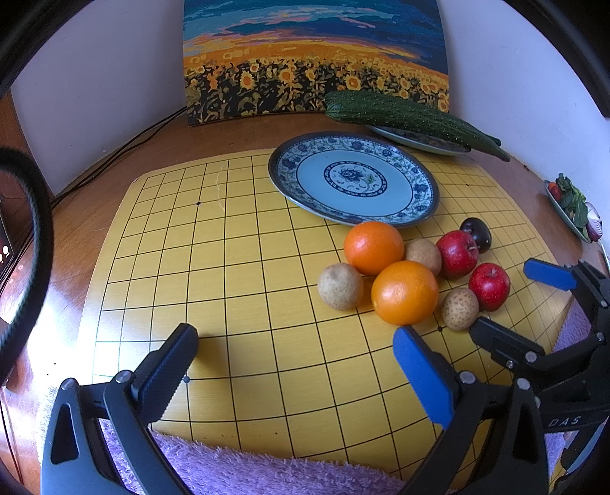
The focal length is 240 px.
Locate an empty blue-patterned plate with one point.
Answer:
(352, 179)

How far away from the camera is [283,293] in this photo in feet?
0.418

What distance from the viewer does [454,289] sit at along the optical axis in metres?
0.109

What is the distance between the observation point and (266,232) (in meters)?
0.156

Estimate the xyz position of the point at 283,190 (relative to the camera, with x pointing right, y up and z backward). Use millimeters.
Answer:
(-8, 47, -156)

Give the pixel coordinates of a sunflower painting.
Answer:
[312,57]

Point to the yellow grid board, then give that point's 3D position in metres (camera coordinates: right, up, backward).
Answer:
(228, 266), at (-0.040, -0.005, -0.139)

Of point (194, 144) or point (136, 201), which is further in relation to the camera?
point (194, 144)

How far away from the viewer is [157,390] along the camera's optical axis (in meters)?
0.061

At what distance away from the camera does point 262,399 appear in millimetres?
93

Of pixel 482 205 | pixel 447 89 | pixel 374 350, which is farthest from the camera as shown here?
pixel 447 89

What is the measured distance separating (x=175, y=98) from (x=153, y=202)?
305mm

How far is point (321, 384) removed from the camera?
0.098m

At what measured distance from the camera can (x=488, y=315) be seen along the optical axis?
113 mm

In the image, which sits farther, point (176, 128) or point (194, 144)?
point (176, 128)

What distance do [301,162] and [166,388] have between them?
201 mm

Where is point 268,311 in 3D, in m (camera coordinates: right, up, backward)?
(-0.014, -0.028, -0.121)

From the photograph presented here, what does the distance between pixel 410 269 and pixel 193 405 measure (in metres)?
0.124

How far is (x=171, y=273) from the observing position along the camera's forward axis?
13.5 centimetres

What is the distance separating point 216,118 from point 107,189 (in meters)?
0.200
